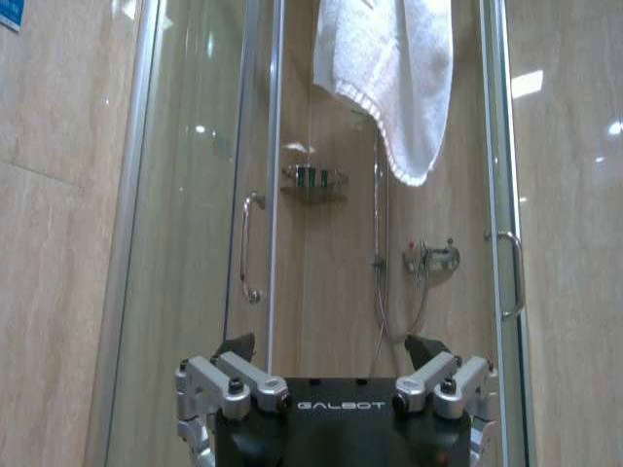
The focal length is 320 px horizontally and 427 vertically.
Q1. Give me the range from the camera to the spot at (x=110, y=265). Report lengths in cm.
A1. 74 centimeters.

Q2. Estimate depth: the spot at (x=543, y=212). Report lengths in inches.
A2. 40 inches.

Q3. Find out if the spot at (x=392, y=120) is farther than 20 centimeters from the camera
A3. Yes.

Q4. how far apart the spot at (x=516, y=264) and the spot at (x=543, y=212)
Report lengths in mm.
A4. 428 millimeters.

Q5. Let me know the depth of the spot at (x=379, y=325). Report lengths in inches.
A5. 48 inches.

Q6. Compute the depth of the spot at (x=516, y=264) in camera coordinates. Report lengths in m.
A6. 0.72 meters.

